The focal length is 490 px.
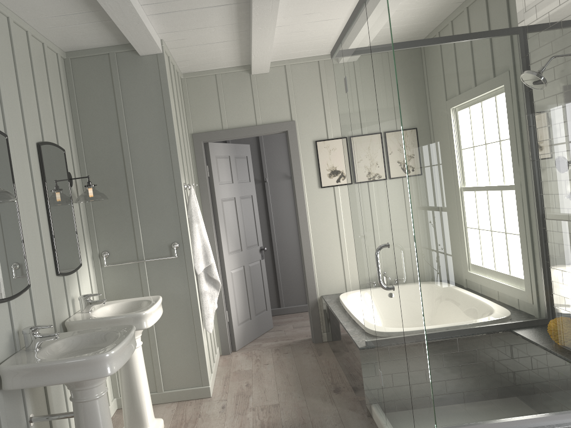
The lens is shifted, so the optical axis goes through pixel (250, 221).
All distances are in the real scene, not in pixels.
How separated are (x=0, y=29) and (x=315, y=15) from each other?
2.12 metres

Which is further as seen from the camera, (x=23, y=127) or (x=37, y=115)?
(x=37, y=115)

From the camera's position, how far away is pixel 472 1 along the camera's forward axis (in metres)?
1.90

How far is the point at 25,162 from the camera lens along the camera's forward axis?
2.86 m

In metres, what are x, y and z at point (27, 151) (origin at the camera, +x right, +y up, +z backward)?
(-1.32, 0.41, -2.90)

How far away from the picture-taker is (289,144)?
4771 millimetres

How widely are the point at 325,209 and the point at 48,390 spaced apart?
2978 millimetres

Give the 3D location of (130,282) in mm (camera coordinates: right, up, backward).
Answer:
(-935, -475, -3830)

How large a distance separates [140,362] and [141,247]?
91 cm

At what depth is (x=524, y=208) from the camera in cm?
194

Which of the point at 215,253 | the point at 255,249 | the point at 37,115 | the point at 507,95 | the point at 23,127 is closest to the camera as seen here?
the point at 507,95

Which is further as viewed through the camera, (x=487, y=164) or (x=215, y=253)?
(x=215, y=253)

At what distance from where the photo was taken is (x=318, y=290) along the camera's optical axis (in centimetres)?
485

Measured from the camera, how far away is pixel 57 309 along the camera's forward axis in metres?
3.04

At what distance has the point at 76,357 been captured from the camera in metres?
2.23

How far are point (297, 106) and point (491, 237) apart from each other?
3.10 metres

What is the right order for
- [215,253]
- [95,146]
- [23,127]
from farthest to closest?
1. [215,253]
2. [95,146]
3. [23,127]

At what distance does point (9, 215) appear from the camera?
2556 mm

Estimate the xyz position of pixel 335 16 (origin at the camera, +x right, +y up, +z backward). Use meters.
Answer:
(0.64, 1.55, -3.73)

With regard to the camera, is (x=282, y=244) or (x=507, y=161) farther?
(x=282, y=244)

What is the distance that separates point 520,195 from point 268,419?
7.34 feet

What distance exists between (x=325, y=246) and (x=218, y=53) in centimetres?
205

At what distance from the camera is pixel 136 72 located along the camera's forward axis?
148 inches
